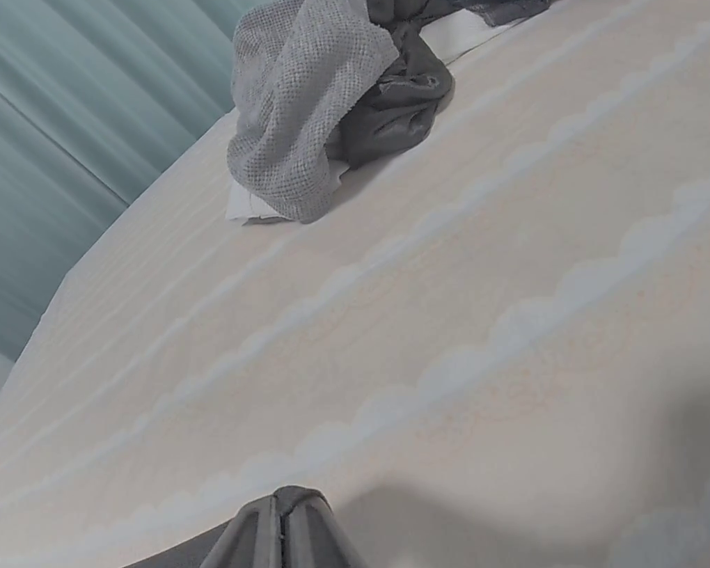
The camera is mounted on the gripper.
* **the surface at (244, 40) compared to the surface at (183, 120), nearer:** the surface at (244, 40)
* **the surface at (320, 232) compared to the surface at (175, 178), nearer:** the surface at (320, 232)
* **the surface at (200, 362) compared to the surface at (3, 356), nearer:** the surface at (200, 362)
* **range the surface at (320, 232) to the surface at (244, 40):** 171 millimetres
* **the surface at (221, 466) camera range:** 146 millimetres
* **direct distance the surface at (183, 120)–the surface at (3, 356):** 2043 millimetres
